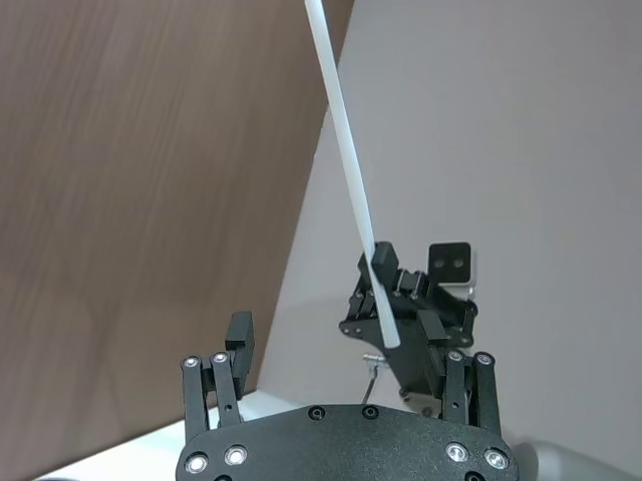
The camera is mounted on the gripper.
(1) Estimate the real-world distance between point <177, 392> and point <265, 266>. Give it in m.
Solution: 0.253 meters
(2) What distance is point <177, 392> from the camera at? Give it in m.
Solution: 0.587 meters
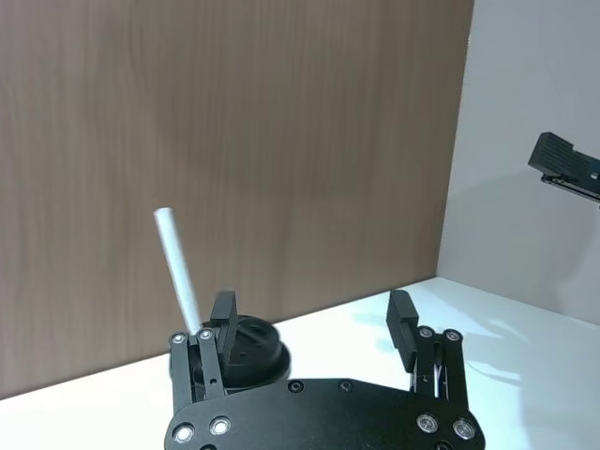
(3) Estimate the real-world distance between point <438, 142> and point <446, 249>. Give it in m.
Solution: 0.234 meters
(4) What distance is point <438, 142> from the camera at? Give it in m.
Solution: 0.689 meters
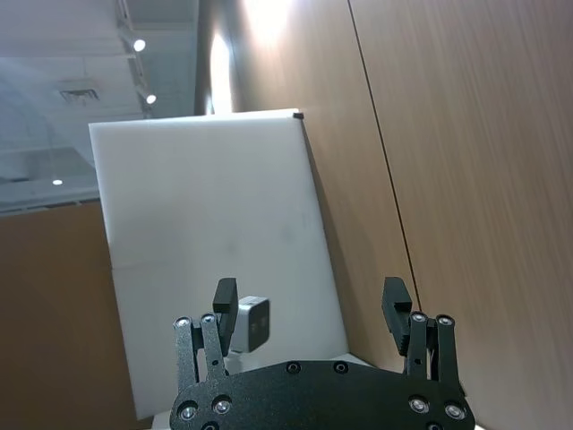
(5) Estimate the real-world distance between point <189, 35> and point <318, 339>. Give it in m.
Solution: 3.365 meters
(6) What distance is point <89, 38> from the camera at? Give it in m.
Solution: 3.018 meters
